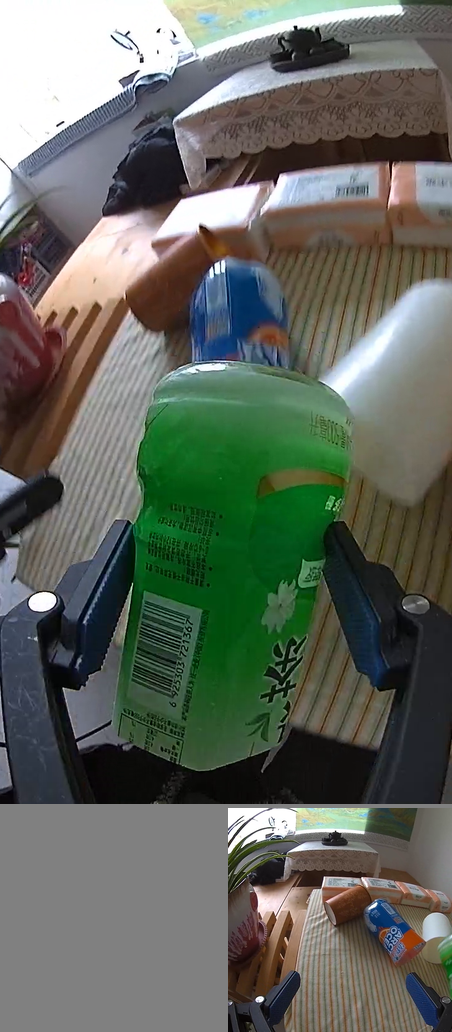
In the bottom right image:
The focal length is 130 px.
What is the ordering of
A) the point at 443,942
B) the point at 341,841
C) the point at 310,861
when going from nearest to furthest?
the point at 443,942, the point at 310,861, the point at 341,841

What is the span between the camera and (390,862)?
5.143ft

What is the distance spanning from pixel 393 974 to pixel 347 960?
8.5 cm

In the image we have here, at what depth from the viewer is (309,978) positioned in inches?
7.29

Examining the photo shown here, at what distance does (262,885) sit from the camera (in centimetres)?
111.3

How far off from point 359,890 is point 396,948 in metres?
0.141

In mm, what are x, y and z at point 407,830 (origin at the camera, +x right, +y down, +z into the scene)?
(831, -1226, 1216)

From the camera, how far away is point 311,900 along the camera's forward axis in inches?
13.63

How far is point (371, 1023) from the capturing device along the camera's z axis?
0.432 feet

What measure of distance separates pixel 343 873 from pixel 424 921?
0.874 meters

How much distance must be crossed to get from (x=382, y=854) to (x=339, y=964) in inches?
67.07

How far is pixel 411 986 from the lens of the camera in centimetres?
8.8

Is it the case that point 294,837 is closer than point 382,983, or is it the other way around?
point 382,983

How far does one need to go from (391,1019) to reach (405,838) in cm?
187.8

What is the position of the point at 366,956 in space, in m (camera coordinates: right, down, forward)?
(0.047, 0.066, 0.220)

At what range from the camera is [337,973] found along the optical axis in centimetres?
19.4

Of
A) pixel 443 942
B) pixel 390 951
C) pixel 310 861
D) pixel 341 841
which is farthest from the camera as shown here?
pixel 341 841

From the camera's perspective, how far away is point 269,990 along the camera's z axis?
0.607 feet

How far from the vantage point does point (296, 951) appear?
236 mm

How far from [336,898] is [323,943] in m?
0.091

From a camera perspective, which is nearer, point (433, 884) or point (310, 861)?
point (310, 861)

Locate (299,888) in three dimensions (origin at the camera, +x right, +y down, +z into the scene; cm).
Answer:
(-34.1, -27.0, 103.0)

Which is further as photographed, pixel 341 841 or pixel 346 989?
pixel 341 841
